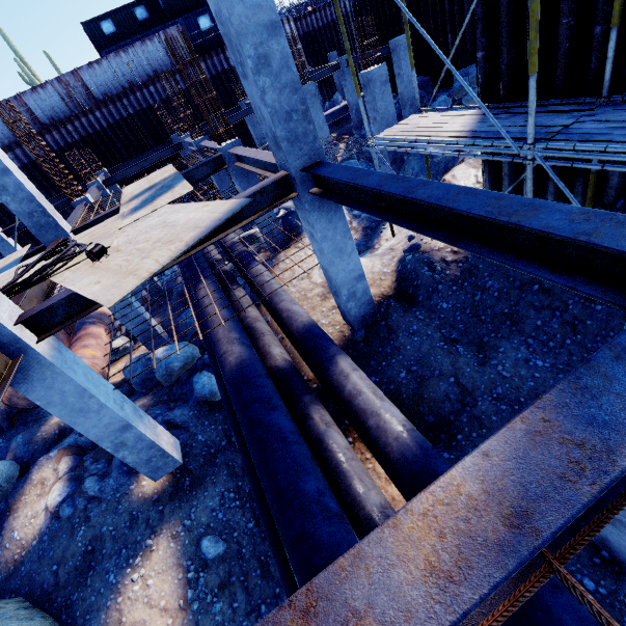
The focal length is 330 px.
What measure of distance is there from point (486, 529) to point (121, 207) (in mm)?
9387

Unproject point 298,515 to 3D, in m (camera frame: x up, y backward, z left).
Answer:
(-2.00, -3.32, 0.14)

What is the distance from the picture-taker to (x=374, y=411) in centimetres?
461

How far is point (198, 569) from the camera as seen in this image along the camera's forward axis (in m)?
5.68

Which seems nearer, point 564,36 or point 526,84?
point 564,36

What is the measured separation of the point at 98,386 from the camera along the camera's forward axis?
5.51 m

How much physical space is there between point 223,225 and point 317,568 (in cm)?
452

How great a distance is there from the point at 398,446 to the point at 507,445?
10.2 ft

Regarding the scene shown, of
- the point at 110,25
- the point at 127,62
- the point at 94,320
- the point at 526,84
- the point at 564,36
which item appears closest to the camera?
the point at 564,36

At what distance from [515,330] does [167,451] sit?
6639mm

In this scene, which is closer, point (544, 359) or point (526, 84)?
point (544, 359)

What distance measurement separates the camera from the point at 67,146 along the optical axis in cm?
2248

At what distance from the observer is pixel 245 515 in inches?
250

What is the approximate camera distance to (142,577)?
5.73 metres

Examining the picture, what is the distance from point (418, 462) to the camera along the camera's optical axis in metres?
3.91

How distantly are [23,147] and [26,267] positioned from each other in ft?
74.2

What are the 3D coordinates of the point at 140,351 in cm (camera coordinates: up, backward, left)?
(-149, -1308, 673)

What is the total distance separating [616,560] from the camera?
10.6ft

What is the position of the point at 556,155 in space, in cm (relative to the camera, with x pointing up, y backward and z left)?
(209, -433, -323)

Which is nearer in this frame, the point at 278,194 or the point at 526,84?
the point at 278,194

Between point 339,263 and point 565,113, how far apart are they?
164 inches

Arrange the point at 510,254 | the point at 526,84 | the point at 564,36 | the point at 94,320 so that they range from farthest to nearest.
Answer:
the point at 94,320, the point at 526,84, the point at 564,36, the point at 510,254

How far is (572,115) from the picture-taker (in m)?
4.84
